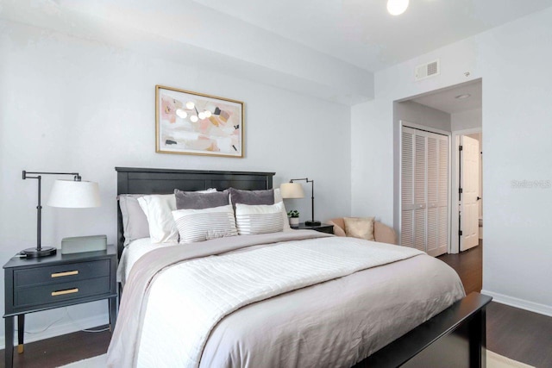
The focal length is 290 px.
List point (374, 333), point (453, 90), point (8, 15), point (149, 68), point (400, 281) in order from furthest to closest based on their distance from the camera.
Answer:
point (453, 90)
point (149, 68)
point (8, 15)
point (400, 281)
point (374, 333)

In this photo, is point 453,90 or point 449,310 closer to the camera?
point 449,310

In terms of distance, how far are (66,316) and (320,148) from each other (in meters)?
3.34

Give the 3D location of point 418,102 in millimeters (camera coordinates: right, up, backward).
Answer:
(2167, 1244, -4457)

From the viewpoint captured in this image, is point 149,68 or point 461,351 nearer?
point 461,351

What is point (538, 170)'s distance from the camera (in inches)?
110

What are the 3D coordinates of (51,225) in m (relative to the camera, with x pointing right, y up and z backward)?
(-1.82, -0.34, -2.38)

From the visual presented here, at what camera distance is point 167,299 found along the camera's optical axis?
1.26 m

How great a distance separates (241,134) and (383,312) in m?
2.53

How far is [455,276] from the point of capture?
5.91ft

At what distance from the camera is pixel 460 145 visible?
5164 mm

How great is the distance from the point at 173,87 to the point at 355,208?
3.04 metres

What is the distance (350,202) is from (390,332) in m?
3.36

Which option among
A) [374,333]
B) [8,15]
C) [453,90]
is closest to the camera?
[374,333]

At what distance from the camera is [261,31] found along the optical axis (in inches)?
120

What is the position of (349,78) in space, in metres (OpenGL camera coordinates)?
(0.97, 1.39, -3.88)

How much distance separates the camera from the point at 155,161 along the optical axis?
112 inches

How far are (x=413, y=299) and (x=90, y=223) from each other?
2.53 m

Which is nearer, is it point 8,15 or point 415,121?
point 8,15

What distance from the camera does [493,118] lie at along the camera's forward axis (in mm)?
3086

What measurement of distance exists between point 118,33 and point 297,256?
90.3 inches

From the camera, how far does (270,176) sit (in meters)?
3.50

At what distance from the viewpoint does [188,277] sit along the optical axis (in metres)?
1.36
